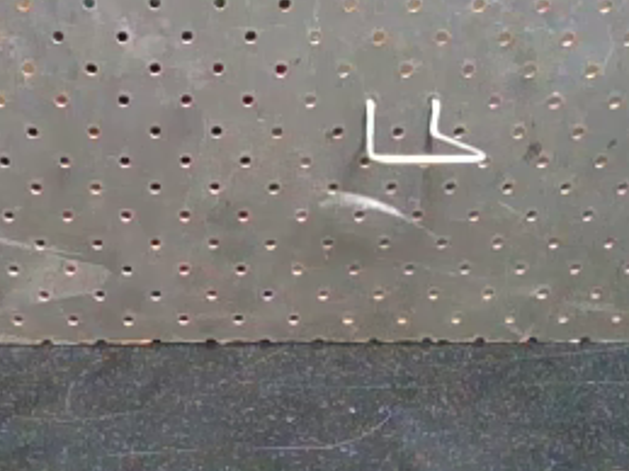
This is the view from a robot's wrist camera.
Operator: Would you say pixel x=486, y=185 is behind pixel x=47, y=137, depth-wise, from the camera's view? Yes or no?
Robot: yes
Operator: Estimate how far pixel x=486, y=185 lies from pixel x=377, y=314 in the physical scene. Use cm.
Robot: about 8 centimeters
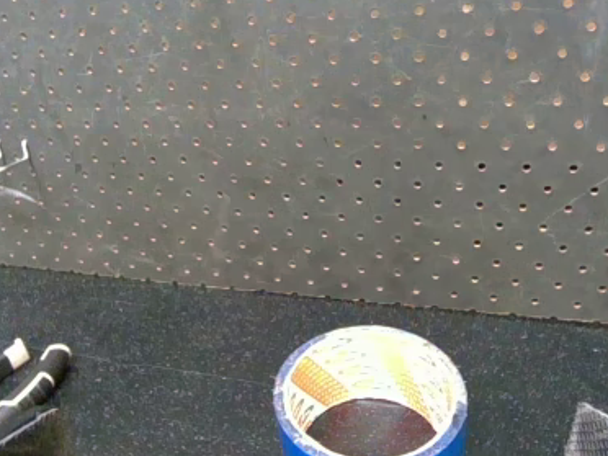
Operator: Would you say pixel x=228, y=147 is behind pixel x=518, y=105, depth-wise, from the camera's view? Yes or no?
Robot: yes
Operator: Estimate how far pixel x=409, y=82 lies from pixel x=592, y=71 in the physical scene. Use cm.
Robot: about 10 centimeters
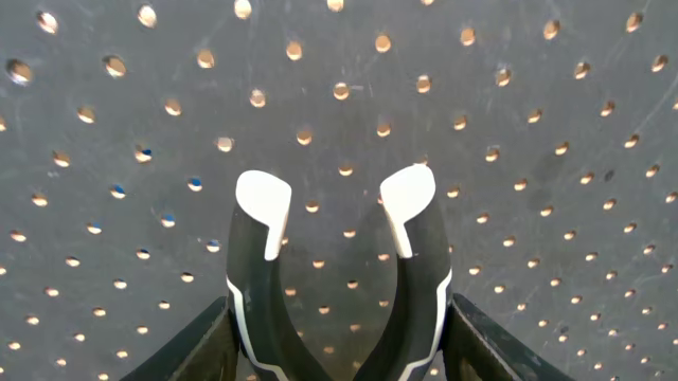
Operator: Would you say pixel x=195, y=275 is behind pixel x=242, y=310, depth-wise, from the camera's view? Yes or no?
Robot: yes
Operator: Estimate how far pixel x=373, y=159 lies from pixel x=242, y=310 in the physical scene. Use cm.
Robot: about 7 centimeters
